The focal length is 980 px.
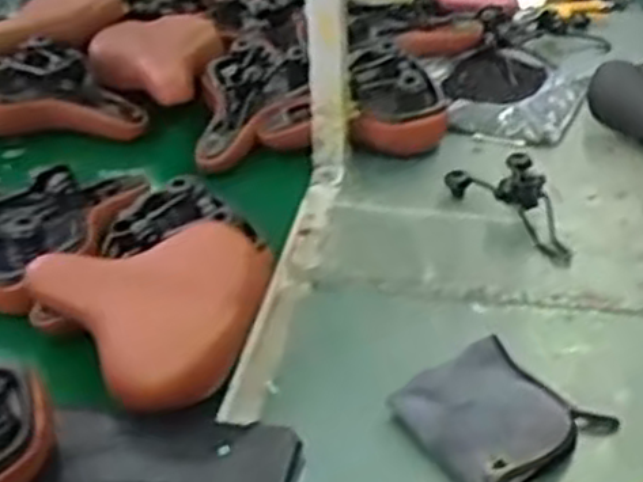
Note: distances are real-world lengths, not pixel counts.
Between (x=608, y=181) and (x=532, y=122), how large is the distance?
16.2 centimetres

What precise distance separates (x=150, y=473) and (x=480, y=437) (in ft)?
0.971

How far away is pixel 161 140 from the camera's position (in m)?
1.426

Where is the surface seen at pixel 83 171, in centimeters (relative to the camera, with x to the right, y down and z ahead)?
(-33.3, -10.1, 143.2)

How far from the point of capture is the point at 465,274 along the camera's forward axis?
112.8 cm

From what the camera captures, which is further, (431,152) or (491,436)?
(431,152)

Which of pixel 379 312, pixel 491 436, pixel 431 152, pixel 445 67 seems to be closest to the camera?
pixel 491 436

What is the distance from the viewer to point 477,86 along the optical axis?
55.62 inches

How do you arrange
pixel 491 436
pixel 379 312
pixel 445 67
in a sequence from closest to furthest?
1. pixel 491 436
2. pixel 379 312
3. pixel 445 67

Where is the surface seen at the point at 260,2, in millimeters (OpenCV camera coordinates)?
(-96, -382, 1553)

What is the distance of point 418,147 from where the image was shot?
1.306m

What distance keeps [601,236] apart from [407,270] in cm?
24.1

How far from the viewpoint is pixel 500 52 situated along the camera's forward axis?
1493 mm

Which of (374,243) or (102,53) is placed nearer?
(374,243)

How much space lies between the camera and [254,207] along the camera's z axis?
4.136 feet

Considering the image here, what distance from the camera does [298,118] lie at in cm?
133.3

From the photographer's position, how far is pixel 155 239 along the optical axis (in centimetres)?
106.0

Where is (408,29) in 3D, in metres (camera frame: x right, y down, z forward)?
(0.135, -0.328, 1.488)

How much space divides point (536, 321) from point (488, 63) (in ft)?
1.776

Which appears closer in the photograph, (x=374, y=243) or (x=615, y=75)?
(x=374, y=243)

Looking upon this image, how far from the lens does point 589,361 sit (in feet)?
3.295

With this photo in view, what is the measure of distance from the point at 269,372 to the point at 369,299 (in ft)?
0.490

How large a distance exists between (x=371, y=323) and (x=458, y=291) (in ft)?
0.361
